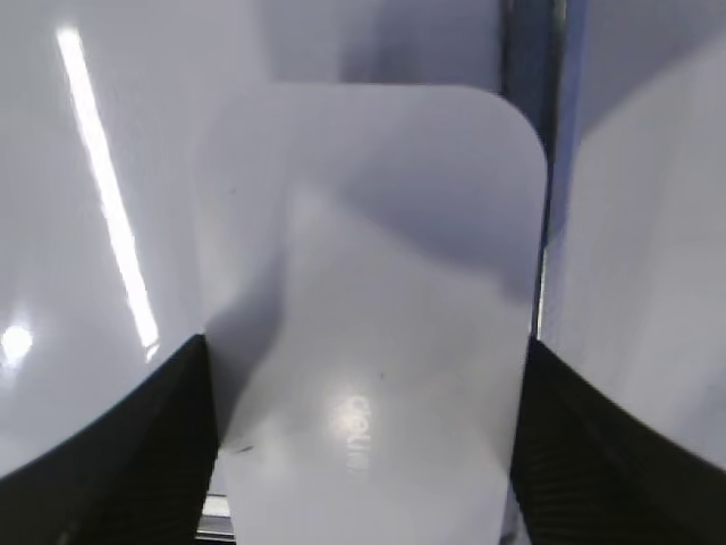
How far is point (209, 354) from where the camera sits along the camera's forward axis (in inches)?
4.21

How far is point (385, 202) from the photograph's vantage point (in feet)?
0.311

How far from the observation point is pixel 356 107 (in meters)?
0.090

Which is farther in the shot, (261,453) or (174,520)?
(261,453)

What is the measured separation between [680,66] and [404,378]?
4.08 inches

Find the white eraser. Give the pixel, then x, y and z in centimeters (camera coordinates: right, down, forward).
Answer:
(374, 307), at (0.2, 1.0, 10.1)

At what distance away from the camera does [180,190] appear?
0.554 feet

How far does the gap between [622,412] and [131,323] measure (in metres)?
0.162

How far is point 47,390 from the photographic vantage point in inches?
8.42

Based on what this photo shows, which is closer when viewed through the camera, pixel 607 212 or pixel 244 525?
pixel 244 525

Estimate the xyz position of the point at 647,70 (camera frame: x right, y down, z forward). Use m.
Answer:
(0.070, -0.045, 0.139)

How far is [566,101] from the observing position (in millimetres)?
142

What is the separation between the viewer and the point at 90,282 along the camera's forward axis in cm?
18.9

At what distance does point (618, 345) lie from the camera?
0.570 ft

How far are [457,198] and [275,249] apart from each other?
1.30 inches

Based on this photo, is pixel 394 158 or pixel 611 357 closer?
pixel 394 158

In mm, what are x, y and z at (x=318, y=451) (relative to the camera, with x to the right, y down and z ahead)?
(-10, 40, 112)

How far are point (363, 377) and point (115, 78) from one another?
0.369 feet
